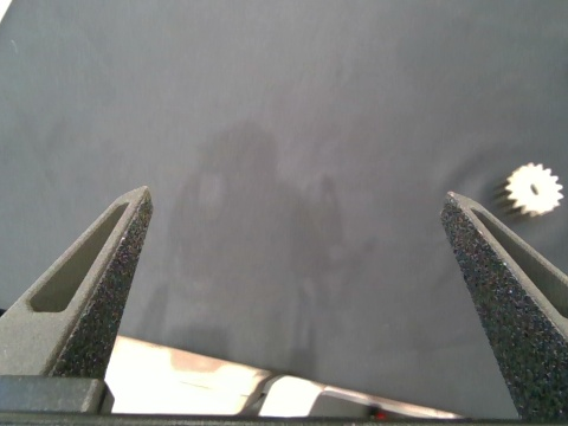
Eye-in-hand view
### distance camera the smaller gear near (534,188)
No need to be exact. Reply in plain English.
From where the picture was taken, the smaller gear near (534,188) is about 0.33 metres away.

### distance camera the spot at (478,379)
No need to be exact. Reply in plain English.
From where the picture was taken, the spot at (478,379) is about 0.30 metres away.

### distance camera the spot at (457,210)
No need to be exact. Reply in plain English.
From where the picture was taken, the spot at (457,210) is about 0.12 metres away.

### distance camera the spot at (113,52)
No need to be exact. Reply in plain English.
From where the picture was taken, the spot at (113,52) is about 0.31 metres away.

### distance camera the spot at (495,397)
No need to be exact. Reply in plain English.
From where the picture was taken, the spot at (495,397) is about 0.30 metres away.

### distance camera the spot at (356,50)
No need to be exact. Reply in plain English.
From where the picture was taken, the spot at (356,50) is about 0.35 metres away.

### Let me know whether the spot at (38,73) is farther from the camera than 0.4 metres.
no

